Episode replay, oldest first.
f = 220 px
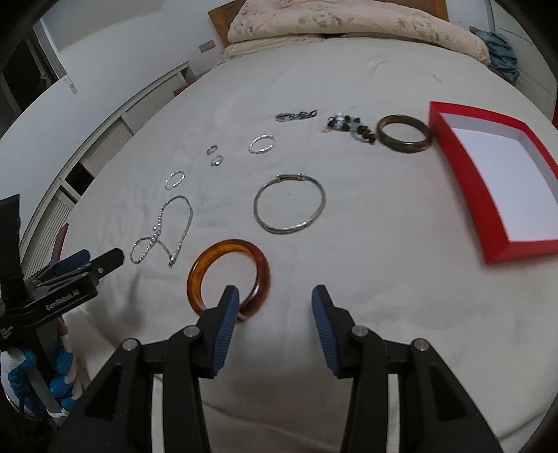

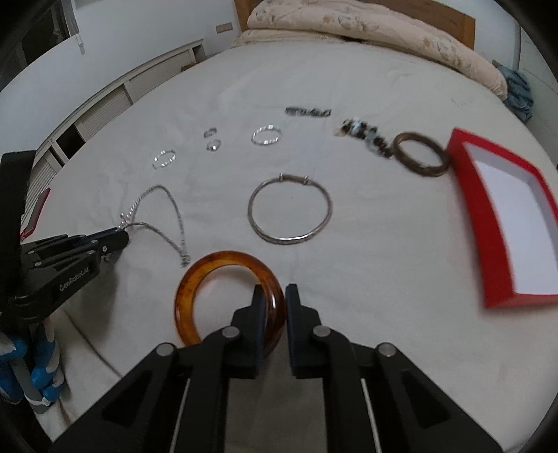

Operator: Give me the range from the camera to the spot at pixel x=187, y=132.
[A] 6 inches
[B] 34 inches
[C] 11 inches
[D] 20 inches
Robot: C
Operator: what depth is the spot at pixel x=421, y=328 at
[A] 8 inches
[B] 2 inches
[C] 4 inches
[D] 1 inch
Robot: C
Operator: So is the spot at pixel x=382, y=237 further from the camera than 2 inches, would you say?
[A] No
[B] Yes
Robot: B
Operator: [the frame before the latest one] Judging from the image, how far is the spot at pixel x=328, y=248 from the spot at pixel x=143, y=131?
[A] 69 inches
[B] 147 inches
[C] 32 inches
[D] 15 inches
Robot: C
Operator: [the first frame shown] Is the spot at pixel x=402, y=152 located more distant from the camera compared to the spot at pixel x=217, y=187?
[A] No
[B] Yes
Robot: A
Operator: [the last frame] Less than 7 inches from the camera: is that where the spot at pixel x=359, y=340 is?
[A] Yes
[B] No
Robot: A
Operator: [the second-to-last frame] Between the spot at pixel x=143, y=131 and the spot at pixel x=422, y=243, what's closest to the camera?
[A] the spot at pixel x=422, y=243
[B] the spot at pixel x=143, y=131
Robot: A
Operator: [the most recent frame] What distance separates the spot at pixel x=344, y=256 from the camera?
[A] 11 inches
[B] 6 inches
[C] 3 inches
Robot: B
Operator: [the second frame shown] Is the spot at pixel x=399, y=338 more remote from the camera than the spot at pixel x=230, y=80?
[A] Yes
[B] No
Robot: B
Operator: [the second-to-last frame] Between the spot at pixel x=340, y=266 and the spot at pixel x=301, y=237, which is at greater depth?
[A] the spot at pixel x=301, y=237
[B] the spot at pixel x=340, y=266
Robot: A
